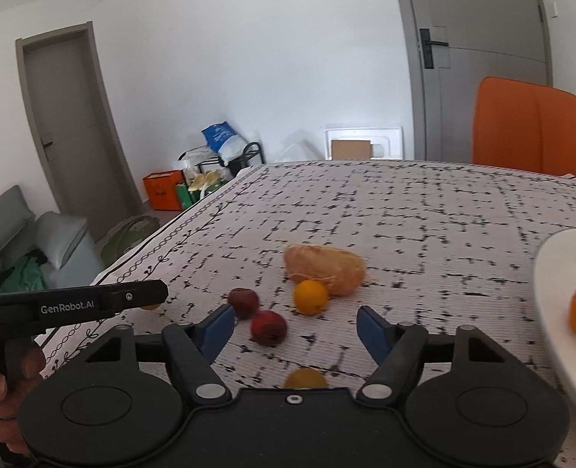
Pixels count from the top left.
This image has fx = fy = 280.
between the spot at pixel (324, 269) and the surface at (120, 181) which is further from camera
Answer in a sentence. The more distant is the surface at (120, 181).
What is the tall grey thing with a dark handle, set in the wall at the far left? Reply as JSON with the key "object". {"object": "door"}
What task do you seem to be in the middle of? Picking up small items from a table
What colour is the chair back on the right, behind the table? Orange
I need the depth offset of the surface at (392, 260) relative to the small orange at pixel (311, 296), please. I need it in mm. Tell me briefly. Roughly 37 millimeters farther from the camera.
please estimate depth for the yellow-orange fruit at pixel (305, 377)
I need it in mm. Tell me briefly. Depth: 136 millimeters.
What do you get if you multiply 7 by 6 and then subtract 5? Multiplying 7 by 6 and subtracting 5 gives 37.
